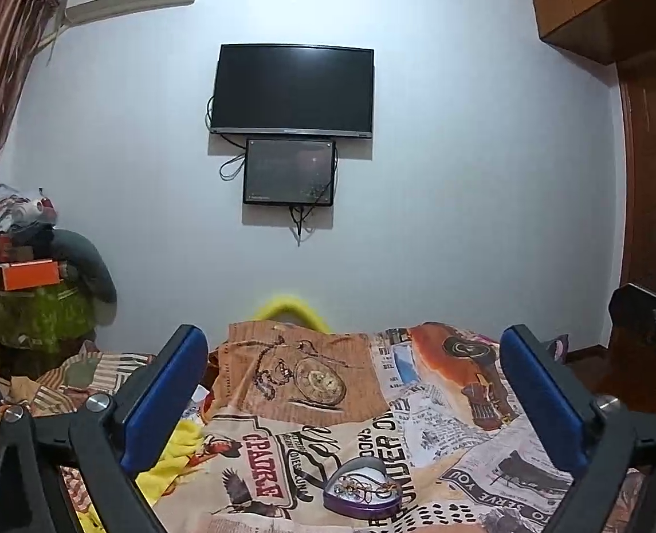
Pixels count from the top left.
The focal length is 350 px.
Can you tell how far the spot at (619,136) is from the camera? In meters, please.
1.60 meters
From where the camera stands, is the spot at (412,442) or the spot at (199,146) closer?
the spot at (412,442)
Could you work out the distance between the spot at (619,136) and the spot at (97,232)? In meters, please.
3.17 meters
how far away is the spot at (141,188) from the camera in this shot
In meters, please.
1.50 meters
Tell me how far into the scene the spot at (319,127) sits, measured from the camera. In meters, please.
1.45 meters
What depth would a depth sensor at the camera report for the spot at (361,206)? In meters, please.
1.60 meters
